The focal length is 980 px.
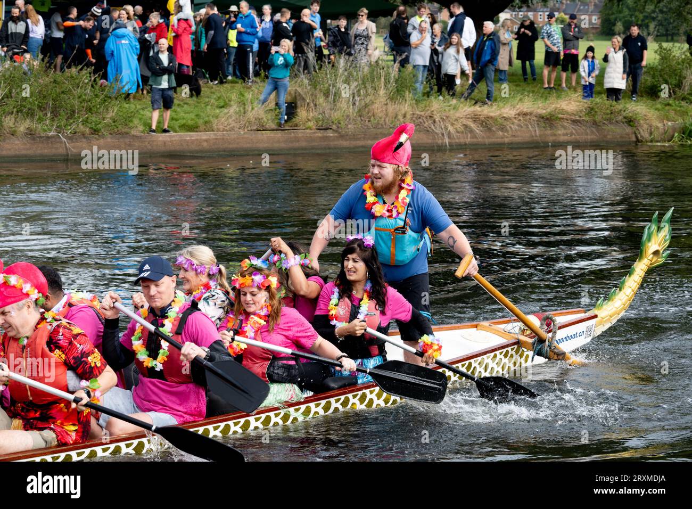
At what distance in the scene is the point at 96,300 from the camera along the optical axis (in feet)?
23.0

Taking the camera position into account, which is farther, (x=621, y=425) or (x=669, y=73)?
(x=669, y=73)

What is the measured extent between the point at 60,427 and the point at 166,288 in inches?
42.8

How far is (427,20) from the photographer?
70.5 ft

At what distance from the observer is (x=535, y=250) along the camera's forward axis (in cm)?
1330

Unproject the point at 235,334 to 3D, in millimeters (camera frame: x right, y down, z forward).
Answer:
(-794, 573, 7051)

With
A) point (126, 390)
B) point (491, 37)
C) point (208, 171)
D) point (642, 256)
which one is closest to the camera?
point (126, 390)

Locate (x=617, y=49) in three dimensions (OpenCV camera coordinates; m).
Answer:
(6.64, -5.00, 24.06)

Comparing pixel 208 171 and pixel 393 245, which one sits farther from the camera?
pixel 208 171

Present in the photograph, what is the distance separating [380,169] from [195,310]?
1.92 m

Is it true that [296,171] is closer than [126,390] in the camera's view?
No

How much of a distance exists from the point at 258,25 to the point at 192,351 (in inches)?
738

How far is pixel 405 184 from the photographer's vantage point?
298 inches

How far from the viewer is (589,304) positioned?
36.4ft

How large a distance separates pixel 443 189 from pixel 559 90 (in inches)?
384

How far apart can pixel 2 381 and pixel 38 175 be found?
12.6m

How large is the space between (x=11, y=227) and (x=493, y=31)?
12.4m

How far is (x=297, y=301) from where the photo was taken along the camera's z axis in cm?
785

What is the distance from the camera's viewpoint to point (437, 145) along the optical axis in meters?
21.8

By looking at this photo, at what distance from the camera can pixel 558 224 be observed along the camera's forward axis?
587 inches

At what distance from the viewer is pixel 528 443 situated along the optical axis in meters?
7.36

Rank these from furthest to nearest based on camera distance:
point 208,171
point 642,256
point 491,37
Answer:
point 491,37
point 208,171
point 642,256
